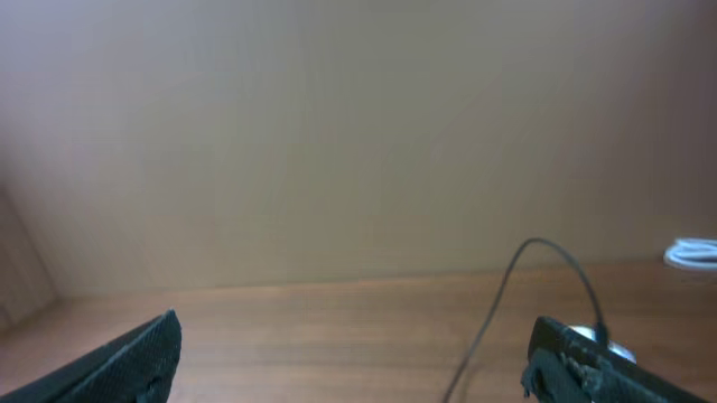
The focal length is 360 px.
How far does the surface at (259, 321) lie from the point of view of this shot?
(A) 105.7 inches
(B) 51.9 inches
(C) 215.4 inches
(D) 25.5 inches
D
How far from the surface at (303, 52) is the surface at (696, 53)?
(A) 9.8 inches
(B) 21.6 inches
B
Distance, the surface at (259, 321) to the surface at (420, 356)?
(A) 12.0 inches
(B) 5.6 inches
A
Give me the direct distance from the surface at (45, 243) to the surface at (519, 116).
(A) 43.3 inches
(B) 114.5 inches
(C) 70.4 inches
A
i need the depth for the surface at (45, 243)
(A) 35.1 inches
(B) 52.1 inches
A
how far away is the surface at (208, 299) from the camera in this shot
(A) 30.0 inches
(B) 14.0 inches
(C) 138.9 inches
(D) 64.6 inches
A
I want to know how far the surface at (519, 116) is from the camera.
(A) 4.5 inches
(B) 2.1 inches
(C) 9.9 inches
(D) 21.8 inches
D
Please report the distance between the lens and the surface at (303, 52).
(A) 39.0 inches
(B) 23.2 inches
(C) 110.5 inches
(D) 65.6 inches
B
